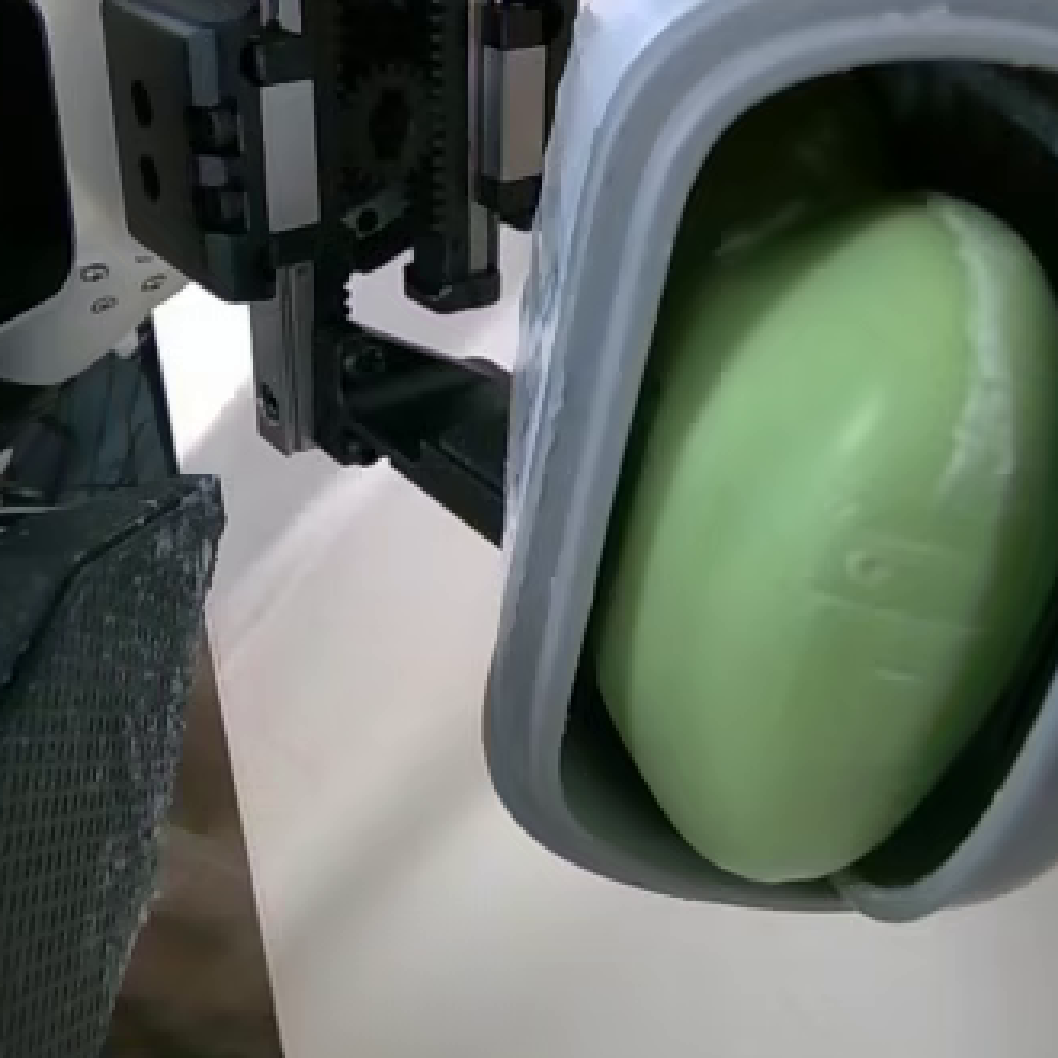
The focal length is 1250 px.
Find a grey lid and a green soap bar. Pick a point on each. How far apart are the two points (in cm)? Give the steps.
Grey lid: at (713, 24), depth ≈ 6.6 cm
Green soap bar: at (848, 511), depth ≈ 6.5 cm
Offset in the image plane ≈ 2.7 cm
Depth offset = 6.6 - 6.5 = 0.1 cm
Straight-line distance = sqrt(offset in the image plane^2 + depth offset^2) = sqrt(2.7^2 + 0.1^2) = 2.7 cm
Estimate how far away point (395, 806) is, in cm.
23.9
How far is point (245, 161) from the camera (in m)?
0.15
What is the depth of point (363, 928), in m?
0.23
